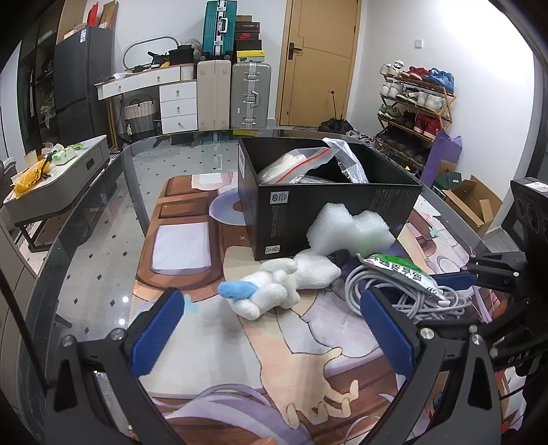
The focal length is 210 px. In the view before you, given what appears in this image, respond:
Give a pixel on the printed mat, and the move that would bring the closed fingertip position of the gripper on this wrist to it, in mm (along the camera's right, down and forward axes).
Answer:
[239, 346], offset (-22, 45, -6)

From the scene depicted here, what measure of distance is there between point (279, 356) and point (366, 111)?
2.673 metres

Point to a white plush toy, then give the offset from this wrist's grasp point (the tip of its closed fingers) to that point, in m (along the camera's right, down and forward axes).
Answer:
(274, 287), offset (0.001, 0.002, -0.006)

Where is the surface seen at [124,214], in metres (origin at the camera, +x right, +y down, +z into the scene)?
(-0.203, -0.018, 0.235)

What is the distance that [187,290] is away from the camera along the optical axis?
153 millimetres

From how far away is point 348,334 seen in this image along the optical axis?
136 millimetres

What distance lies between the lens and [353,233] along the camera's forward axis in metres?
0.159

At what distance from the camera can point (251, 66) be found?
1419 millimetres

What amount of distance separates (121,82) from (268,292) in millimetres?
2153

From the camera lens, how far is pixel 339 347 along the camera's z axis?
0.128 meters

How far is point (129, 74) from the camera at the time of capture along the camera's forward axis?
1.145 meters

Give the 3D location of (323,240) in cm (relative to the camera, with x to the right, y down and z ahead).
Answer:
(3.9, 1.0, 16.0)

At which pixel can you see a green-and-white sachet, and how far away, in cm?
(401, 270), 13.6 cm

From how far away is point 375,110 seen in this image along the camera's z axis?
1.905 metres

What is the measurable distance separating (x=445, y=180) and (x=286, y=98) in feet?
6.235

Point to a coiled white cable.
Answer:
[387, 290]

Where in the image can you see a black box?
[308,211]

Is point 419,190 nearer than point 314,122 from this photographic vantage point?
Yes

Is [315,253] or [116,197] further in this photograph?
[116,197]

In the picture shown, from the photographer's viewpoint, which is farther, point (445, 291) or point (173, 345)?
point (445, 291)

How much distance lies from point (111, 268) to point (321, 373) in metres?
0.207

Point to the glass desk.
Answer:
(100,239)

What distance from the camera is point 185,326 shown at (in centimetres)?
13.0
